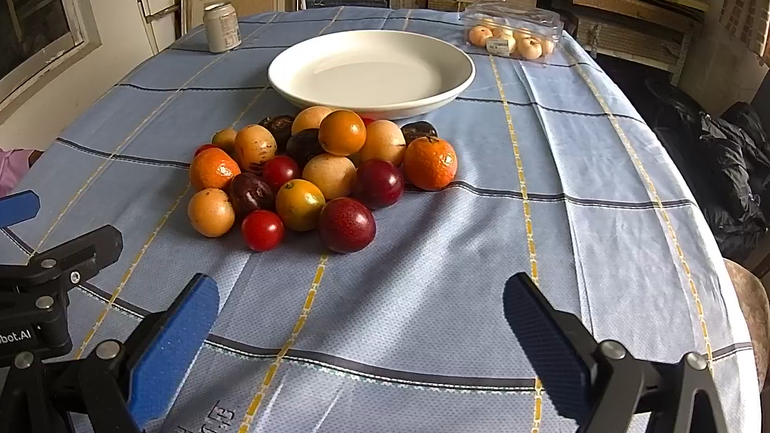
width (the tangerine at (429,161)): 45 millimetres
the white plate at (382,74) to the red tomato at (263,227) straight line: 293 millimetres
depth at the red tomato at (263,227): 240 millimetres
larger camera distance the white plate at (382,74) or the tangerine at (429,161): the white plate
